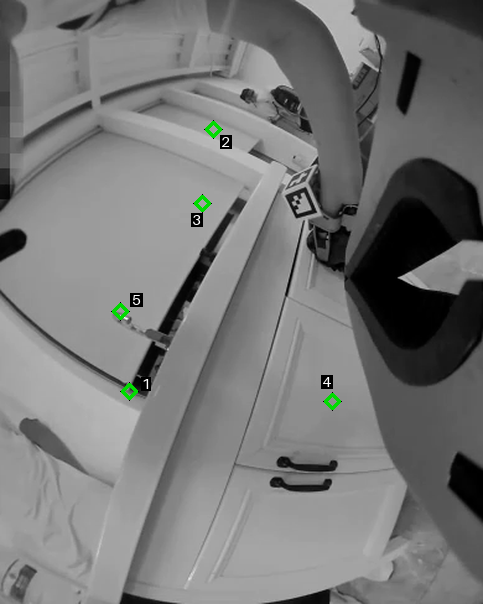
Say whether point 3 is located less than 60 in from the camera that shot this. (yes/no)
Yes.

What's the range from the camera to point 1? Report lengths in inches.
28.5 in.

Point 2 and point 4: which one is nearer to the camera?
Point 4.

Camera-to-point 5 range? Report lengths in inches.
32.1 in.

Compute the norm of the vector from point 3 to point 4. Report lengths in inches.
49.8 in.

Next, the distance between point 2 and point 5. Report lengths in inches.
80.7 in.

